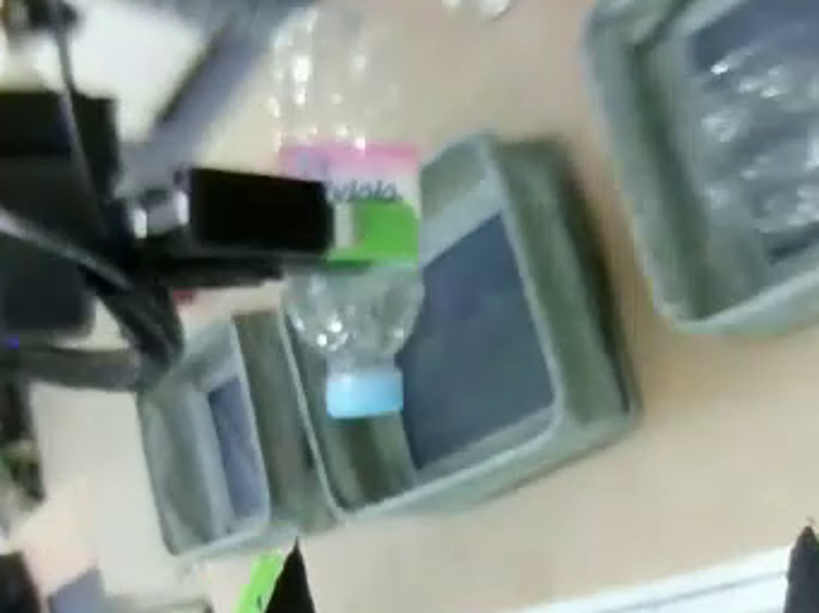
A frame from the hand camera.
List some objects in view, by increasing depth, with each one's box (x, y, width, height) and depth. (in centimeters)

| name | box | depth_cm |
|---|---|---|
| gray fabric bin | [281, 137, 358, 385] | 66.5 |
| gray fabric bin | [137, 310, 197, 250] | 101.7 |

